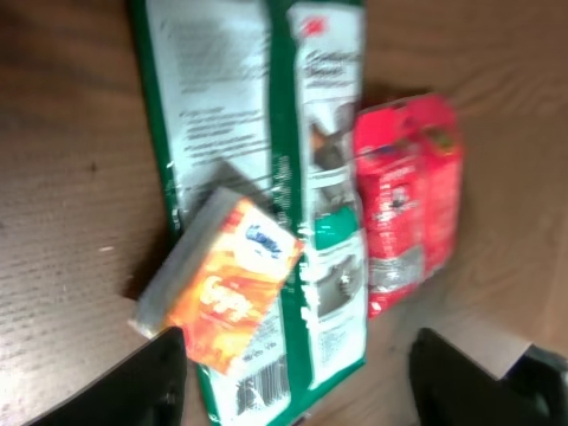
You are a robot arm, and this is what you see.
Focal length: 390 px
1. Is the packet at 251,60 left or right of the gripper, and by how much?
left 2.0cm
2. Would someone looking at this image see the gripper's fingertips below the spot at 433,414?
no
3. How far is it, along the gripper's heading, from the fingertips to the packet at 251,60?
approx. 11.7cm
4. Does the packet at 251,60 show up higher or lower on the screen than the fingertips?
higher
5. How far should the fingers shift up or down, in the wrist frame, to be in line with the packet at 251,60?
up 5.8cm
